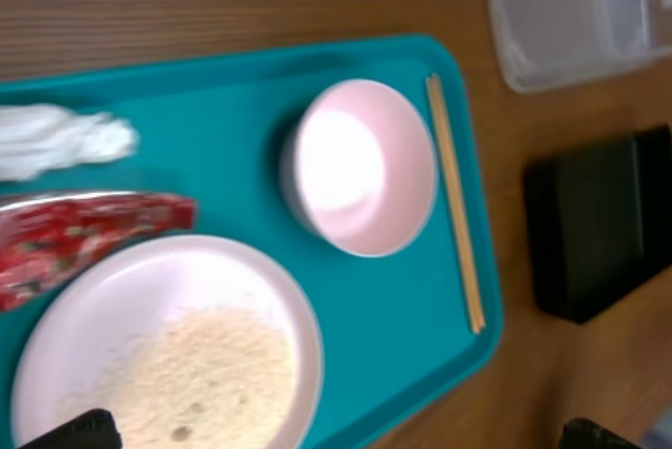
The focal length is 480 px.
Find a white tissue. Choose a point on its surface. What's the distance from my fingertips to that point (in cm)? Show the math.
Where the fingertips would meet: pixel (335, 435), depth ≈ 9.5 cm
White tissue: pixel (3, 142), depth ≈ 22.6 cm
Ahead = object depth - fingertip depth = 22.6 - 9.5 = 13.1 cm
Right of the fingertips ≈ -16.0 cm
Down from the fingertips ≈ -9.3 cm
Straight-line distance = sqrt(ahead^2 + right^2 + down^2) = sqrt(13.1^2 + (-16.0)^2 + (-9.3)^2) = 22.7 cm
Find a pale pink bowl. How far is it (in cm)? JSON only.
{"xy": [359, 155], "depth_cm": 35.8}
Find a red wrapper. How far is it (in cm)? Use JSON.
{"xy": [3, 245], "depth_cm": 23.9}
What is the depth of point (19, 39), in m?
0.25
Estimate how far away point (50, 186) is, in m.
0.26
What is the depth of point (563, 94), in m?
0.54
